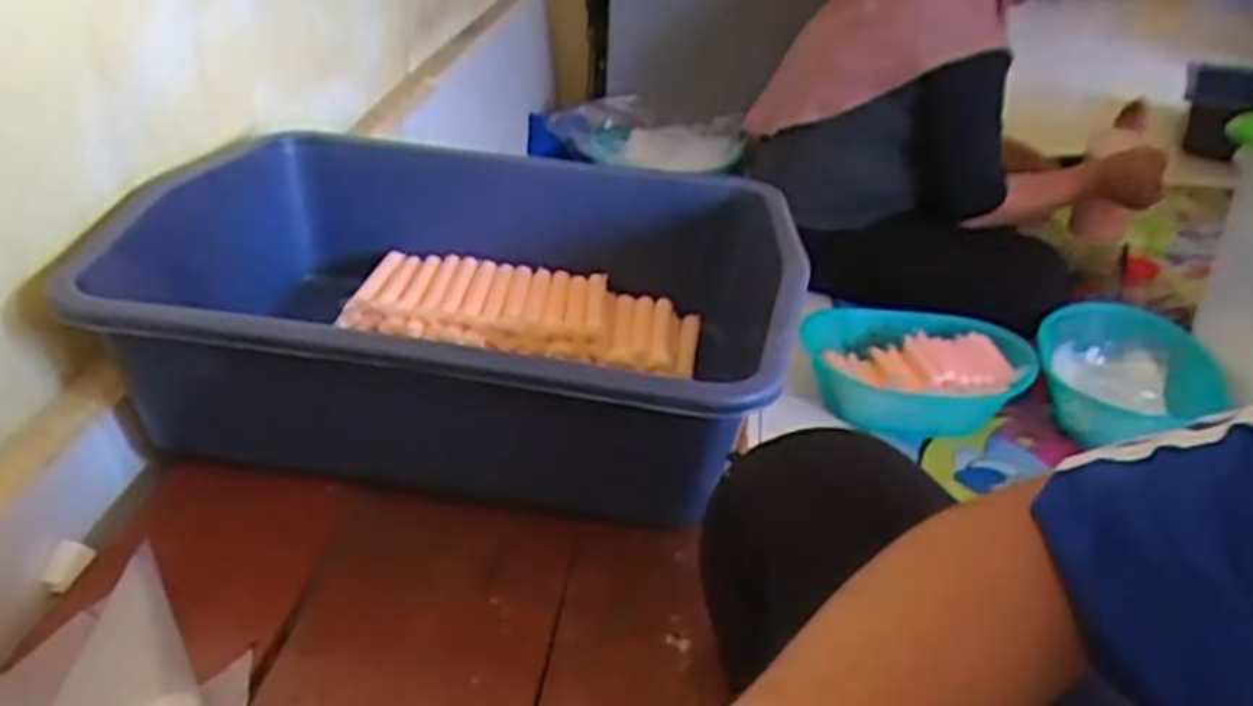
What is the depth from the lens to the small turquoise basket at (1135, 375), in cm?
140.2
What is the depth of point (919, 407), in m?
1.333
